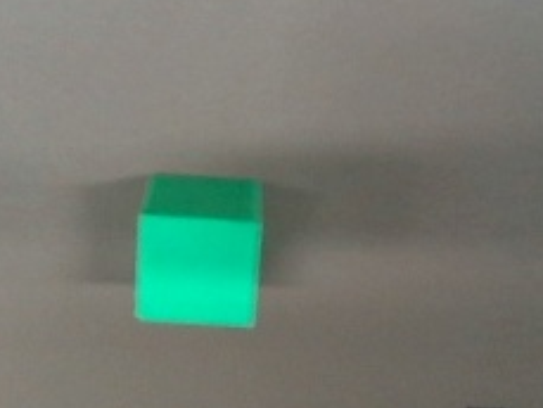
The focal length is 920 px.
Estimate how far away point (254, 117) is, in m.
0.284
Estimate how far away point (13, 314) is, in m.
0.301
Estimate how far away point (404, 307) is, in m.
0.304
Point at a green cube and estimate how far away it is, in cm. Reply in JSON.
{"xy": [202, 221], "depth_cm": 25.6}
